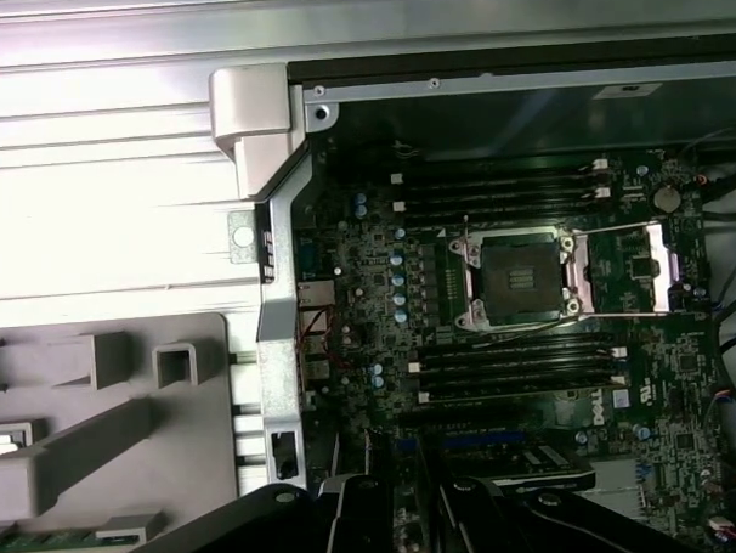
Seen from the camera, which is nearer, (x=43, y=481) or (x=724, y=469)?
(x=43, y=481)

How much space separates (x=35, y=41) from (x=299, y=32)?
20.8cm

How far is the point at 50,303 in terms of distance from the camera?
37.2 cm

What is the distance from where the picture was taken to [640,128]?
31.4 centimetres

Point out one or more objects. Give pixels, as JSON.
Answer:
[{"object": "cpu", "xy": [1, 443]}]

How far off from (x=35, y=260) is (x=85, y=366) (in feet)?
0.304

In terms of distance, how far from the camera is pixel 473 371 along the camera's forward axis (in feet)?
1.151

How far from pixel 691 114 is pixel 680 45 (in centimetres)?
9.5

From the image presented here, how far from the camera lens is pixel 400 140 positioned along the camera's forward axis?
306 mm

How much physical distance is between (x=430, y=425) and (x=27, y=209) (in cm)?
35.3

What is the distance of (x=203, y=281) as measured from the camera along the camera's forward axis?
0.372 meters

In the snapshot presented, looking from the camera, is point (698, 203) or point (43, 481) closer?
point (43, 481)

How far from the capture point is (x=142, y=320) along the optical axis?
14.49 inches

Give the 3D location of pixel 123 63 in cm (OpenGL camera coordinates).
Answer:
(-19.2, 16.7, -37.7)

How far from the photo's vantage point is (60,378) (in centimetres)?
36.4

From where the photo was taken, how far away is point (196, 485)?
0.363 meters

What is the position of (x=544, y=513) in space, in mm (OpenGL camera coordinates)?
(38, -50, -101)
